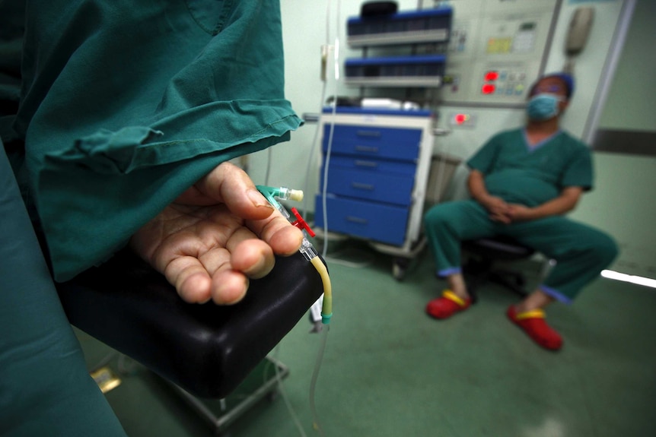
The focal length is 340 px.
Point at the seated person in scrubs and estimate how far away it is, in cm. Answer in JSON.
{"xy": [525, 210], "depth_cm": 140.2}
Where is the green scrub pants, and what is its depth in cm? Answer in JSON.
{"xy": [536, 235], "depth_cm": 139.4}
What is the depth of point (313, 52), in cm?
87.2
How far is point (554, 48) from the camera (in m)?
1.565
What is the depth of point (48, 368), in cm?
53.1
